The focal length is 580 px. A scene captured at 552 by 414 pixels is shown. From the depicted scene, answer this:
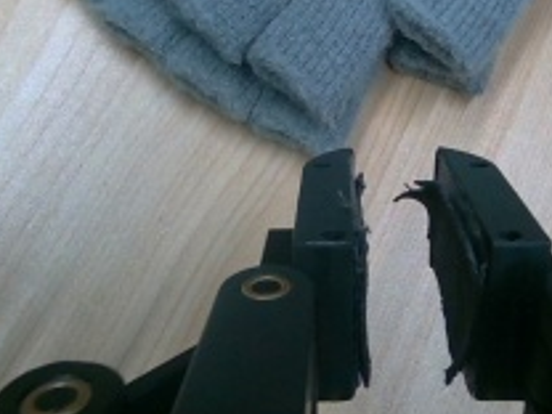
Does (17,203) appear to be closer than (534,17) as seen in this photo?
Yes

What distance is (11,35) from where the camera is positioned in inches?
6.02

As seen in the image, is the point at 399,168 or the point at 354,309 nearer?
the point at 354,309

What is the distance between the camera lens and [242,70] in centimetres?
14.5

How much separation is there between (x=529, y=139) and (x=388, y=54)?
4.7cm

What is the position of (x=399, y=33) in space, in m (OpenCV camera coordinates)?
(0.033, -0.046, 0.150)

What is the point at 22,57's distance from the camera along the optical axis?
0.152 meters

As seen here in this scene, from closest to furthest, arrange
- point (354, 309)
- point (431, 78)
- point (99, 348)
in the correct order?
point (354, 309) → point (99, 348) → point (431, 78)

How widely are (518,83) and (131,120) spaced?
10.8 centimetres

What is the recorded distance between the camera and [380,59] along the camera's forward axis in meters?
0.155

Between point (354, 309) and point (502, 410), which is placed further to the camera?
point (502, 410)

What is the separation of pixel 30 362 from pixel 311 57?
0.093m

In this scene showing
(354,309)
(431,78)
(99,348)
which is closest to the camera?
(354,309)

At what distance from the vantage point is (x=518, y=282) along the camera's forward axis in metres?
0.077

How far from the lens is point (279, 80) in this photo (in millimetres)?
137

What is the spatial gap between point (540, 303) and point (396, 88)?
0.309 ft

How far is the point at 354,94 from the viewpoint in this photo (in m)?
0.145

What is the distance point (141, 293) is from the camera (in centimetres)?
13.9

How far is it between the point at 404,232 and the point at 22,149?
3.74 inches

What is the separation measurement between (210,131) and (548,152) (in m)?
0.094

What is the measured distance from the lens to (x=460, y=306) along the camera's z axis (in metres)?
0.087

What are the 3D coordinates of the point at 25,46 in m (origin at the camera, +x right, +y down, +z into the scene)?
(-0.061, -0.040, 0.152)

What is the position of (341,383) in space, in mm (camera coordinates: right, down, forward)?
(10, 26, 83)
